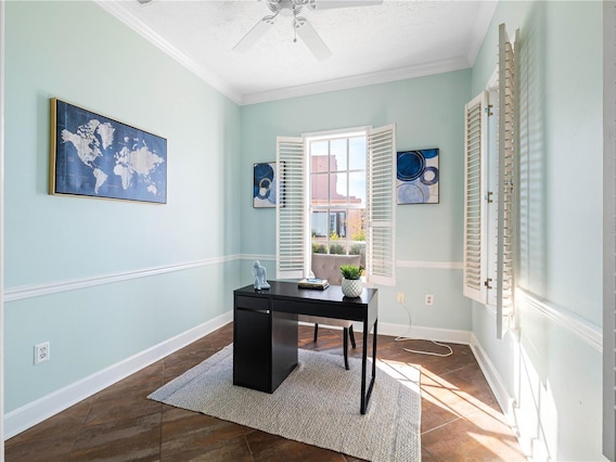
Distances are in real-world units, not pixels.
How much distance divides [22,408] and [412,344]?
3224mm

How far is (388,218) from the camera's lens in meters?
3.40

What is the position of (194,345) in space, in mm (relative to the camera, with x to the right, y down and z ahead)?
(-1203, 1210, 3195)

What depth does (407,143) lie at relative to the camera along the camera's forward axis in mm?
3500

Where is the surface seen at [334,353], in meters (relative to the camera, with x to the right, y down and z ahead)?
(0.26, 1.21, 3.03)

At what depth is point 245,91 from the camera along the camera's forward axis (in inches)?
161

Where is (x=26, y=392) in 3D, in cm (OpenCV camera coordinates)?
(-177, 101, 188)

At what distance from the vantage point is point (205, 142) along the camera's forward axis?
140 inches

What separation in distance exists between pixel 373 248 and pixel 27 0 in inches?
134

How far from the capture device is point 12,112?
180 centimetres

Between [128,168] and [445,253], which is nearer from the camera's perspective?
[128,168]

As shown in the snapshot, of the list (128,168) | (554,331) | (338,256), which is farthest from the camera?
(338,256)

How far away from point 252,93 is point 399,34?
207 cm

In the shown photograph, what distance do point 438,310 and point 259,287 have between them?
2.13 metres

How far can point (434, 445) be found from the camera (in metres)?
1.79

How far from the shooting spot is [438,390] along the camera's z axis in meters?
2.38

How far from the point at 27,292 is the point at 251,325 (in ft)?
4.70

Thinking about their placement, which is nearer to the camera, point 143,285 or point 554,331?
point 554,331

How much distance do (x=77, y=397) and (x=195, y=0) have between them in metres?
3.14

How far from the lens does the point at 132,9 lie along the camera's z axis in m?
2.49

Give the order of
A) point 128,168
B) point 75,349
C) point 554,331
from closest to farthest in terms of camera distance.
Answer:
point 554,331 < point 75,349 < point 128,168

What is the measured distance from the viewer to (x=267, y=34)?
285 cm
